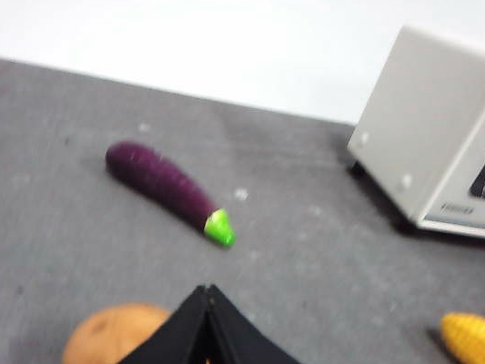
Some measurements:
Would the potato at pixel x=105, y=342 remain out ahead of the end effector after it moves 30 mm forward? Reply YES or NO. YES
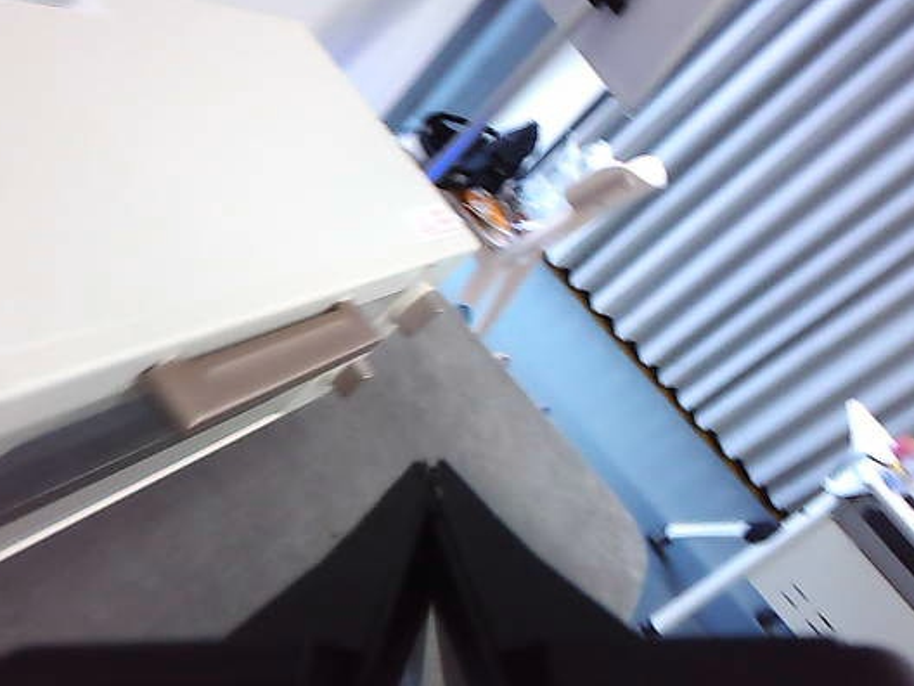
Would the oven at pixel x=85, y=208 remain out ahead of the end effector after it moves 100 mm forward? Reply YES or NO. YES
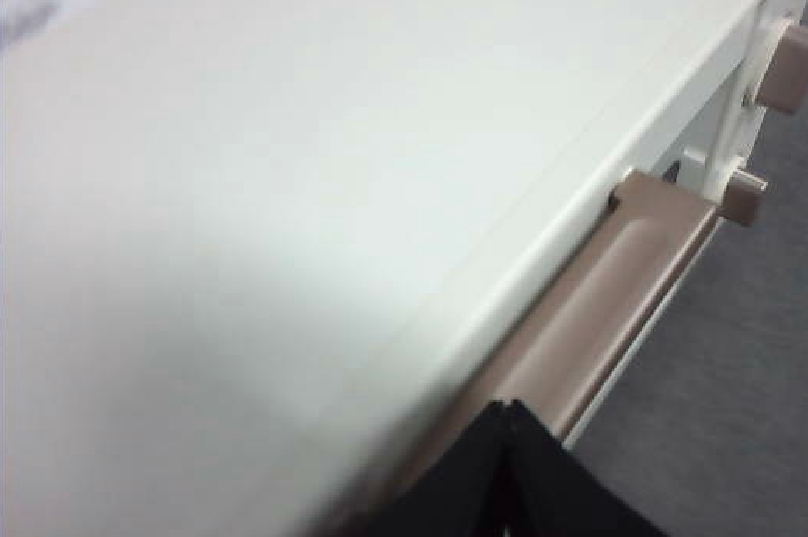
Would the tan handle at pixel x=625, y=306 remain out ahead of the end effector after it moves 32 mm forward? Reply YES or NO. YES
